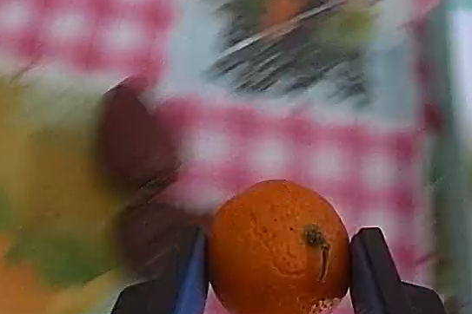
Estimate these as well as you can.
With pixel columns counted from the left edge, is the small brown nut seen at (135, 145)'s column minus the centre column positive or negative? negative
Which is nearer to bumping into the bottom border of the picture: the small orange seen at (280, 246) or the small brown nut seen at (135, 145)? the small orange
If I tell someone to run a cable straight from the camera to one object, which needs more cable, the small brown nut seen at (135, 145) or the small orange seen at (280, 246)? the small brown nut
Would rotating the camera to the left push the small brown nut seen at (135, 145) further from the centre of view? no
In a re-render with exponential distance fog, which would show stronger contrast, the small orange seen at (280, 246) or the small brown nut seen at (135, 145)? the small orange
